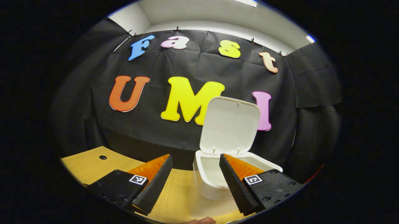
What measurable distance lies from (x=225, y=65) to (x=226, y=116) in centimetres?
51.8

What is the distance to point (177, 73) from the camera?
1.781 ft

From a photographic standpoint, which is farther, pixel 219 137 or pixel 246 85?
pixel 246 85

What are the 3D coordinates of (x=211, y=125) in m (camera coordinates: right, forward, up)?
(0.035, 0.260, -0.036)

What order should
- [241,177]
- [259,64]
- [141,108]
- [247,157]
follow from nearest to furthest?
[241,177] < [247,157] < [141,108] < [259,64]

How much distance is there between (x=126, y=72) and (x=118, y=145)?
1.750 ft

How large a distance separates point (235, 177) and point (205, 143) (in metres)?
0.186

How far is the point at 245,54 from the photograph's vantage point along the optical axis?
2.035 ft

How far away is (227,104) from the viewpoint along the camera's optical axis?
0.860ft

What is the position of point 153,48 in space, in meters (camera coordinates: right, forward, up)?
(-0.326, 0.527, 0.548)

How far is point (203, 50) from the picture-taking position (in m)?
0.586

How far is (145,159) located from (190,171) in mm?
274

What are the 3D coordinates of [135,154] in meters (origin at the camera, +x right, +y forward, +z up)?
(-0.370, 0.451, -0.271)

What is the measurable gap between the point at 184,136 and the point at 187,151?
0.097 meters

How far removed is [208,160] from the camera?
0.244m

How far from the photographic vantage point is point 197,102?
54.2cm

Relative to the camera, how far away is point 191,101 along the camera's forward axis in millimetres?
538

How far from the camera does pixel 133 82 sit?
1.613 ft

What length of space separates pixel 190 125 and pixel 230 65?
53.1 centimetres

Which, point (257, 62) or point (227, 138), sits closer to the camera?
point (227, 138)

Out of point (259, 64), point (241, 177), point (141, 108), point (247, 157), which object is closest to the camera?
point (241, 177)

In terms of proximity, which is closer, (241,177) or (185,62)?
(241,177)

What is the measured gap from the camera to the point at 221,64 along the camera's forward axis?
1.925ft
